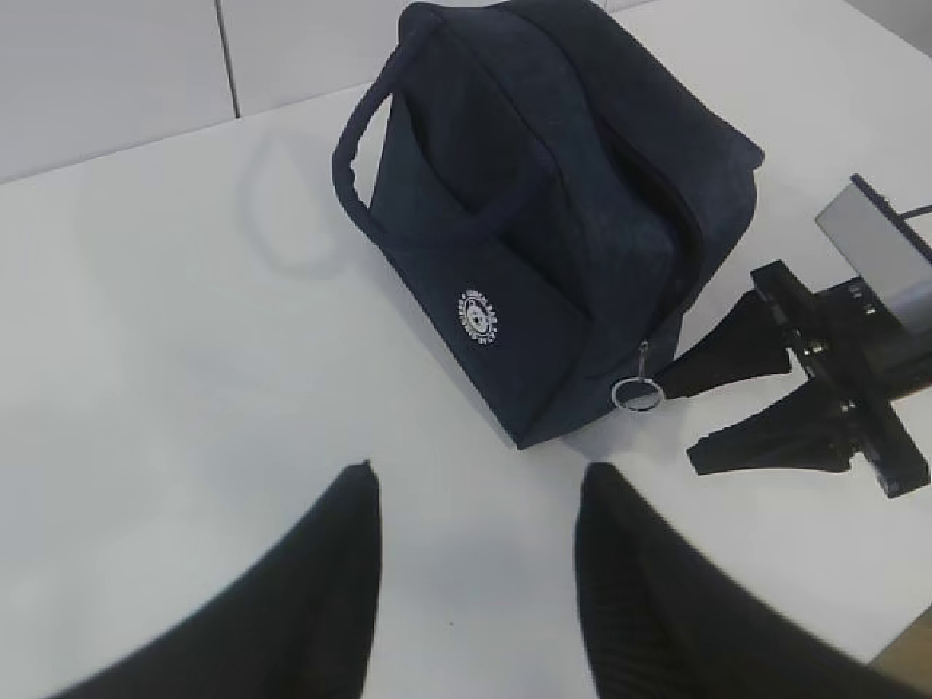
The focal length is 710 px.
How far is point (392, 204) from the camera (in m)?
0.455
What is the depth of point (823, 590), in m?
0.413
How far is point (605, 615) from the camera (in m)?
0.100
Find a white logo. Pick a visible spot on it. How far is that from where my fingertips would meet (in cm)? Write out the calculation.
Where the fingertips would meet: at (479, 514), depth ≈ 12.0 cm
White logo: at (478, 313), depth ≈ 40.8 cm
Ahead = object depth - fingertip depth = 40.8 - 12.0 = 28.8 cm
Right of the fingertips ≈ 0.5 cm
Down from the fingertips ≈ -3.8 cm
Straight-line distance = sqrt(ahead^2 + right^2 + down^2) = sqrt(28.8^2 + 0.5^2 + (-3.8)^2) = 29.1 cm
